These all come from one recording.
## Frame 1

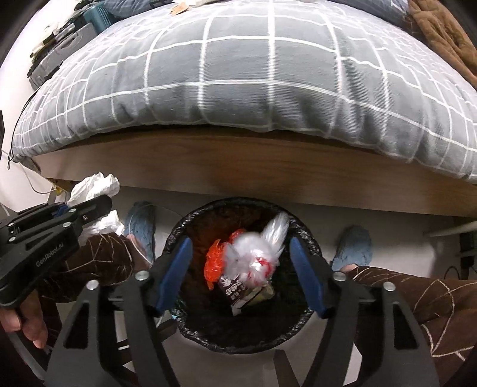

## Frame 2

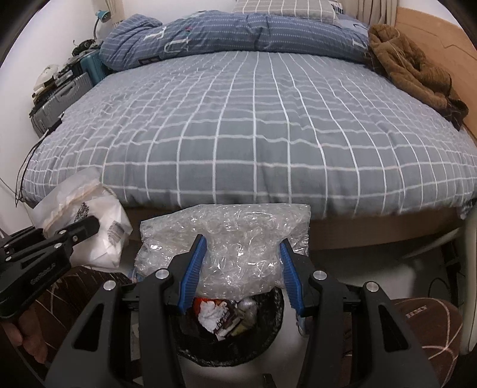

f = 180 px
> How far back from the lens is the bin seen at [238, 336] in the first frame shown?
About 25.4 centimeters
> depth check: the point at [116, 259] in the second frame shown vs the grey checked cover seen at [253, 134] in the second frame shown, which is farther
The grey checked cover seen at [253, 134] in the second frame shown
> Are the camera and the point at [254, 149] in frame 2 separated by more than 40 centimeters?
No
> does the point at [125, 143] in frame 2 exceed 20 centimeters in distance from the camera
Yes
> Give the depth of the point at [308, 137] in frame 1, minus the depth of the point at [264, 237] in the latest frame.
4.9 centimeters
